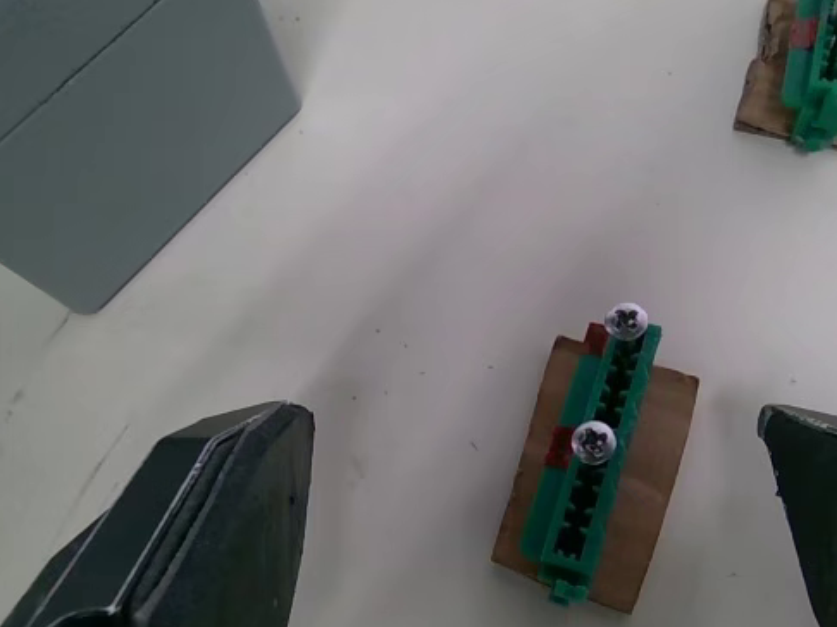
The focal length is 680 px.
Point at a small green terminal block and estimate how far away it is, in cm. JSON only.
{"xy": [601, 460], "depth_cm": 10.6}
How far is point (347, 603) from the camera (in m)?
0.118
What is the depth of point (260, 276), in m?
0.142
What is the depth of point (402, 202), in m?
0.144
